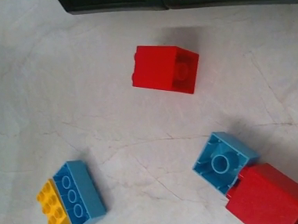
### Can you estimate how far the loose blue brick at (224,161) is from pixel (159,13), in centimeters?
14.0 centimeters

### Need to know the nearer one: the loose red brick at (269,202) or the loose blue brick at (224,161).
The loose red brick

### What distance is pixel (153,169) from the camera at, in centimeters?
26.7 centimeters

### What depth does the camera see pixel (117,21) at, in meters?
0.304 meters

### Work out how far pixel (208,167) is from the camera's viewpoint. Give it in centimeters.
21.6 centimeters

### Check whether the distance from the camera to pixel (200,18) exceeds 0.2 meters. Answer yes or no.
Yes

